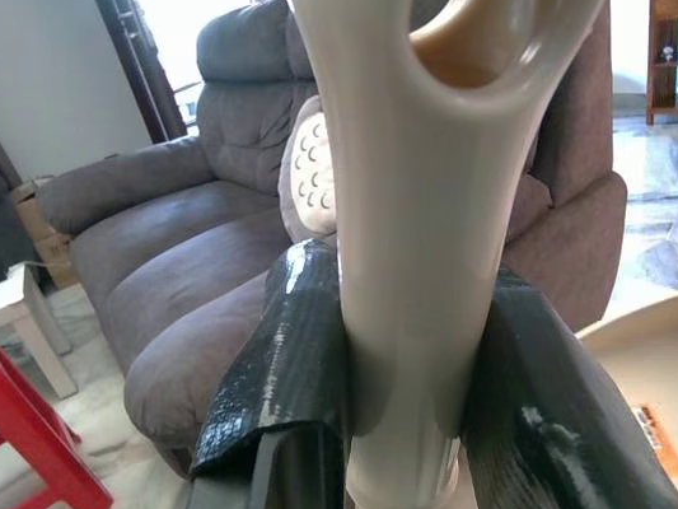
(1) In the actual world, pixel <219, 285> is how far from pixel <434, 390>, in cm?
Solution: 90 cm
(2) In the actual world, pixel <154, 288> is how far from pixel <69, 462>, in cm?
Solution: 41 cm
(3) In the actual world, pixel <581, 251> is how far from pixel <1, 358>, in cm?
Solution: 120 cm
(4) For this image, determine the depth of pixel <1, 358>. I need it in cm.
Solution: 115 cm
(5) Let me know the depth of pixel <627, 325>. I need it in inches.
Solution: 19 in
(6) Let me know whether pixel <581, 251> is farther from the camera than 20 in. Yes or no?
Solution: yes
